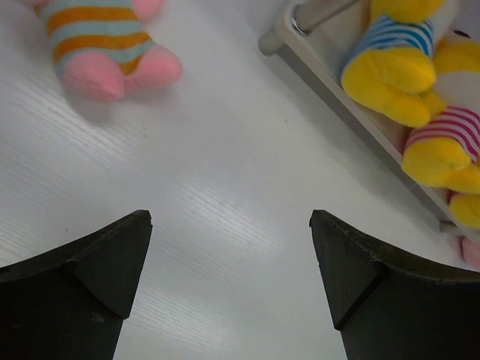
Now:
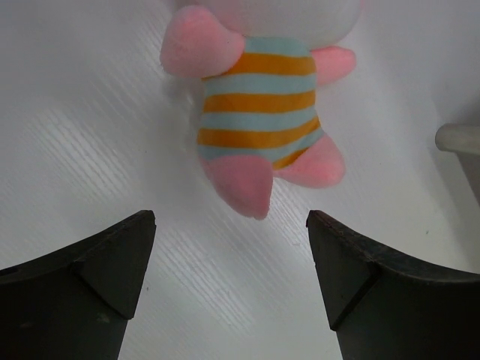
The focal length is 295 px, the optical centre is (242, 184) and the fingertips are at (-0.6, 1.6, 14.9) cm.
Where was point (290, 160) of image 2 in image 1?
[134, 64]
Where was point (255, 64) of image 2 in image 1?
out of view
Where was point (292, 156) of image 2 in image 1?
[135, 61]
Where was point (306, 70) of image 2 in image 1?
out of view
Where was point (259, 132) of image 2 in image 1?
[92, 35]
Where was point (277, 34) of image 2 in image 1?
out of view
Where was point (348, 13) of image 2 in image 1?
out of view
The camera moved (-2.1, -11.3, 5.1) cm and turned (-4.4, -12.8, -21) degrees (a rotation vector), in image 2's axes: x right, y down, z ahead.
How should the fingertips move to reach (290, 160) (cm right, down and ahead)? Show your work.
Same point in image 1: (134, 64)
Lens distortion: small
With the camera's turn undone = (134, 64) rotated by (4.4, 12.8, 21) degrees = (253, 23)
Disparity in y = 23 - 160 = -137 px
Pixels from centre = 23 - 184 = -161 px
Depth = (focal length * move down - pixels from centre * move ahead) / disparity = (295 * (-11.3) - (-161) * 5.1) / (-137) = (-3333.5 - (-821.1)) / (-137) = -2512.4 / (-137) = 18.3 cm
Right of the camera = (x - centre x) * depth / focal length = (290 - 242) * 18.3 / 295 = 3.0 cm
Down from the camera = (y - centre y) * depth / focal length = (160 - 184) * 18.3 / 295 = -1.5 cm
Offset = (right, down, depth) - fingertips = (3.0, -1.5, 18.3) - (-0.6, 1.6, 14.9) = (3.6, -3.1, 3.4) cm
Would the fingertips close on that exact spot? no
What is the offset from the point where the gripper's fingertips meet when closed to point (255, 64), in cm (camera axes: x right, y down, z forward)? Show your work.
Same point in image 1: out of view, so can't triangulate
Estimated depth ~ 14.6 cm
Right of the camera = (x - centre x) * depth / focal length = (255 - 242) * 14.6 / 295 = 0.6 cm
Down from the camera = (y - centre y) * depth / focal length = (64 - 184) * 14.6 / 295 = -5.9 cm
Offset = (right, down, depth) - fingertips = (0.6, -5.9, 14.6) - (-0.6, 1.6, 14.9) = (1.2, -7.5, -0.3) cm
Would the fingertips close on that exact spot? no
